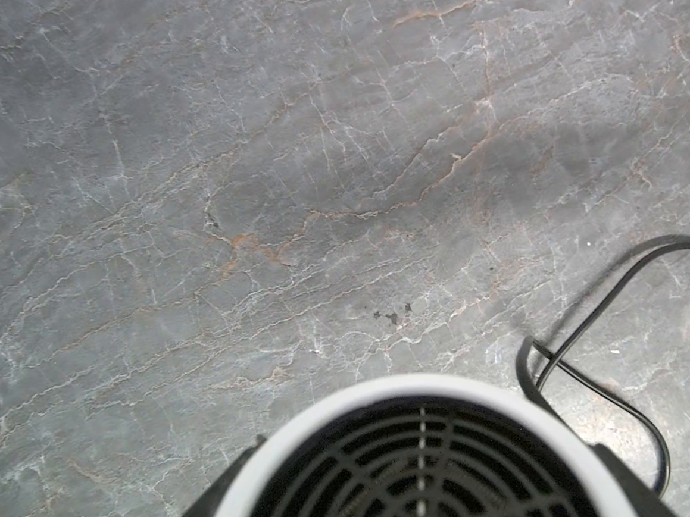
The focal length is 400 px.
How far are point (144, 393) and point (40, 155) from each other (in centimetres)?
15.3

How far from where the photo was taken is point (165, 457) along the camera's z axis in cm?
28.4

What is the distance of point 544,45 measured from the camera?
247 mm

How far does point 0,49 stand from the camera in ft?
0.943

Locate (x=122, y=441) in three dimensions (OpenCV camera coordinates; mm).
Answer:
(-134, 106, 287)

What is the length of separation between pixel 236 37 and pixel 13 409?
0.840 feet

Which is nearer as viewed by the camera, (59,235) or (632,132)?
(632,132)

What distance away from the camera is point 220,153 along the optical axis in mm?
274

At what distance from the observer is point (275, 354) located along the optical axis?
274 millimetres

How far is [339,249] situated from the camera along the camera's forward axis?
267mm

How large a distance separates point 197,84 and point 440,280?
0.196 metres

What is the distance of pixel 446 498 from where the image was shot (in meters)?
0.072

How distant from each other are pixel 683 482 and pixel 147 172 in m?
0.409

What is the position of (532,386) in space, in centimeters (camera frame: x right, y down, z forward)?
(12.7, 8.1, 25.5)

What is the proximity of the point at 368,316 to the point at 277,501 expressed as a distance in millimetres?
195

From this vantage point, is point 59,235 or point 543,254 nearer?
point 543,254

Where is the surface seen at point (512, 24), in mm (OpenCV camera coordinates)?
(114, -150, 249)

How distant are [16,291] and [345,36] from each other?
0.831 ft

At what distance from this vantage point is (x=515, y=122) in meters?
0.251

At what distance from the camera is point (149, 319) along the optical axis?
28.3cm
